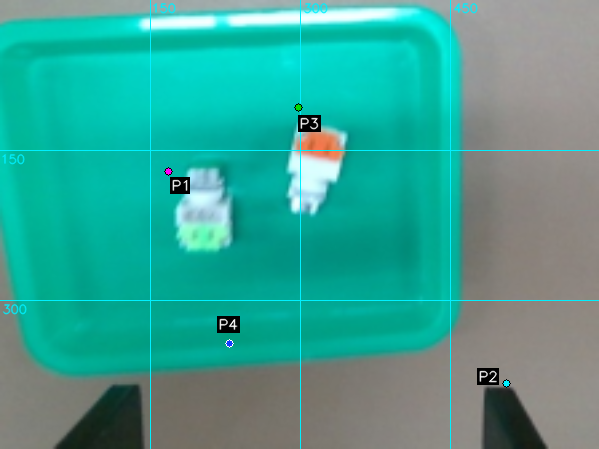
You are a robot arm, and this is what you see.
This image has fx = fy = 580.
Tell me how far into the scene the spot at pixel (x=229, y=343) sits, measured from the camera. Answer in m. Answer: 0.468 meters.
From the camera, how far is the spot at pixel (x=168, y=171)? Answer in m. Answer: 0.449 meters.
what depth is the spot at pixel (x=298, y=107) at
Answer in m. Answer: 0.433 meters.
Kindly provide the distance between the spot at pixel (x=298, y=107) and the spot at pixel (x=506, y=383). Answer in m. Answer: 0.301 meters.
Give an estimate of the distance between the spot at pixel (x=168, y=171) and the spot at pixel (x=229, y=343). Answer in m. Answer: 0.142 meters.
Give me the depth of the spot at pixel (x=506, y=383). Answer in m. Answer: 0.505 meters.
